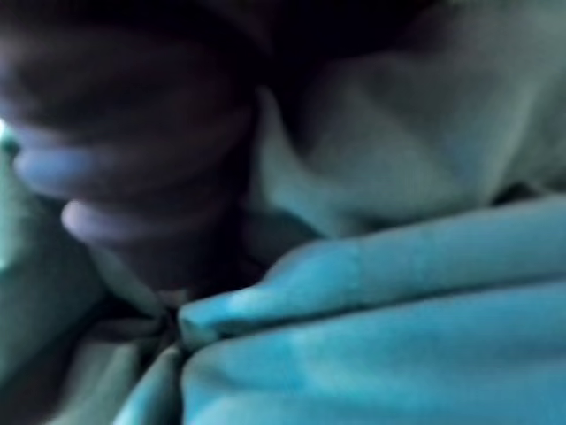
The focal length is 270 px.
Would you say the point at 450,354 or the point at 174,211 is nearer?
the point at 450,354

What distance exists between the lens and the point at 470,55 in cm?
4.2

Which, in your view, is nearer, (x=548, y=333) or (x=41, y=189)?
(x=548, y=333)

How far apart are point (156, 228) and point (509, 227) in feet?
0.199

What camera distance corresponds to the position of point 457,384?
34 millimetres

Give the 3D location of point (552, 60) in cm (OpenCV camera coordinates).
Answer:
(4.3, -2.5, 4.0)

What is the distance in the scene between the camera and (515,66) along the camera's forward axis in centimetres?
4.1

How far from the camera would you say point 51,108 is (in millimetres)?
41

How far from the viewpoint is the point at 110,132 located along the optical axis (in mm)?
45

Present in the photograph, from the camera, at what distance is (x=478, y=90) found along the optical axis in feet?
0.140

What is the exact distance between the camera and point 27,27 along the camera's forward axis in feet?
0.113

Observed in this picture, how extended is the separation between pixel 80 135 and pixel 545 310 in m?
0.071

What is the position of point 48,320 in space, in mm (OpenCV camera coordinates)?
(-64, 28, 76)

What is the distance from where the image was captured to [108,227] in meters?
0.057

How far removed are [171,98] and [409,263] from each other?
0.152 feet

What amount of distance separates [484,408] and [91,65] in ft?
0.227

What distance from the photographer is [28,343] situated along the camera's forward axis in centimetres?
7.3

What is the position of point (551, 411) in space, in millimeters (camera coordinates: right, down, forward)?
(37, 25, 34)

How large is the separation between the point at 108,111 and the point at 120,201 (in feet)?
0.057
